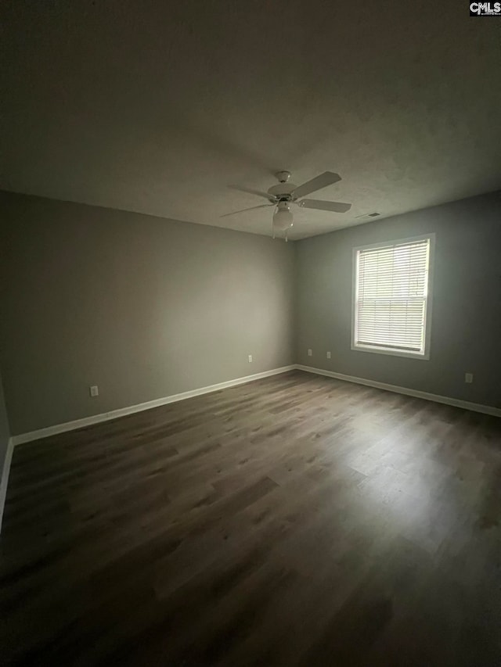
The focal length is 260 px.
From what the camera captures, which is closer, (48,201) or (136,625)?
(136,625)

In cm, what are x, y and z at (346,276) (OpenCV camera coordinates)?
(164, -98, 450)

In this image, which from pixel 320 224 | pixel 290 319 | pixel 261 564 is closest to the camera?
pixel 261 564

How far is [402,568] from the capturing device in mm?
1398

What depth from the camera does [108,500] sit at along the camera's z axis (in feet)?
6.33

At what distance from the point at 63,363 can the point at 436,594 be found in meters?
3.55

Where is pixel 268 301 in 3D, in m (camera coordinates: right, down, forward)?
(0.34, -0.60, 4.93)

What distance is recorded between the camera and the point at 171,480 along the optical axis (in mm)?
2127

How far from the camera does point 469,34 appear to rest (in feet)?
3.83

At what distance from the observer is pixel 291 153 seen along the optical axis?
2.09 meters

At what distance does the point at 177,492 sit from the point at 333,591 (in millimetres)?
1192

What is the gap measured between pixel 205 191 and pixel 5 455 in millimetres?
3066

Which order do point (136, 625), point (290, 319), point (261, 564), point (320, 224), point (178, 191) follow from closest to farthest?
1. point (136, 625)
2. point (261, 564)
3. point (178, 191)
4. point (320, 224)
5. point (290, 319)

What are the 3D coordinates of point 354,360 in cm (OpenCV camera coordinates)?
(178, 47, 452)

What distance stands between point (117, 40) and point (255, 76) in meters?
0.65

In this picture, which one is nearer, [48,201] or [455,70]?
[455,70]

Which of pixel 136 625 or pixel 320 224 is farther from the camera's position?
pixel 320 224

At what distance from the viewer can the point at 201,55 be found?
1.24m

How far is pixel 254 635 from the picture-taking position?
1.11m

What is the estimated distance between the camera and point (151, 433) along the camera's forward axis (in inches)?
114

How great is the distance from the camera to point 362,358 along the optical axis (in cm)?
440

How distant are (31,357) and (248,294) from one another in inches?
121

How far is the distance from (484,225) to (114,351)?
15.4 ft
